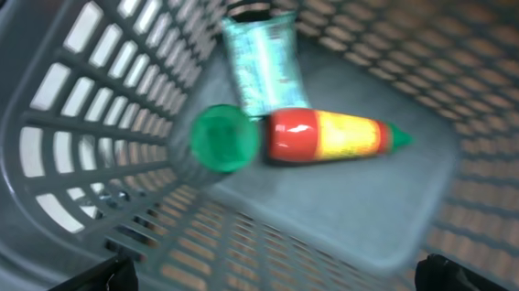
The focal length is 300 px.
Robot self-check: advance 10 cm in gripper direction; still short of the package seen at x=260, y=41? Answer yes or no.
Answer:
Yes.
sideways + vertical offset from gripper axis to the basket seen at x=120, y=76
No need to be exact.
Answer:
11 cm left and 4 cm up.
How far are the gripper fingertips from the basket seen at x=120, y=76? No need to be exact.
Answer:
18 cm.
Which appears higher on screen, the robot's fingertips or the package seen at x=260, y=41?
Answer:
The package seen at x=260, y=41.
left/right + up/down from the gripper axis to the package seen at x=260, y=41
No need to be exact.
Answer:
2 cm left and 5 cm up.
